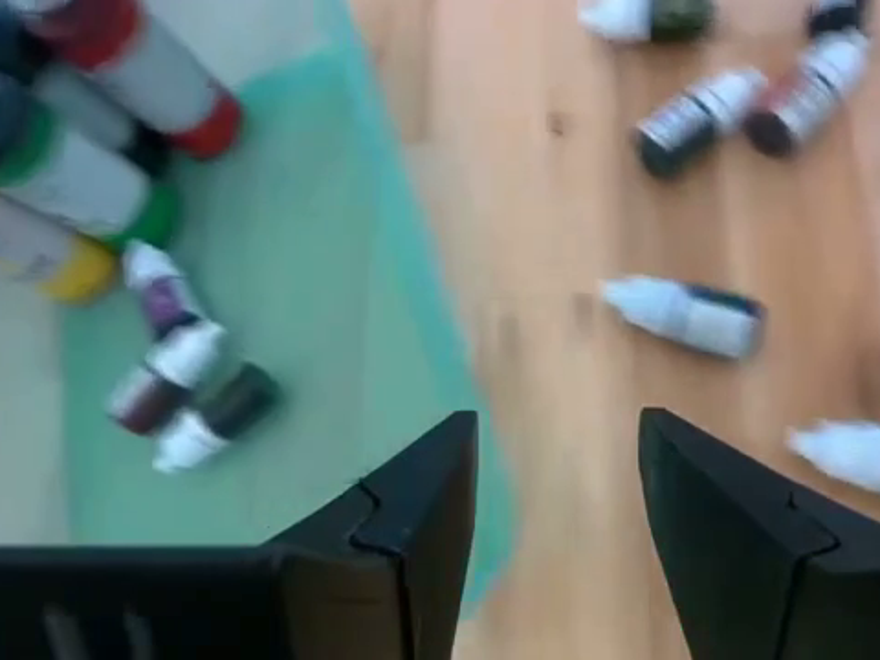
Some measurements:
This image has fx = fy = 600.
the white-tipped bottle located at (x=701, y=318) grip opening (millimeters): 17
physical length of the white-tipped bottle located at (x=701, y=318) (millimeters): 50
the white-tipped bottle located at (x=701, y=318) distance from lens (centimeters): 18
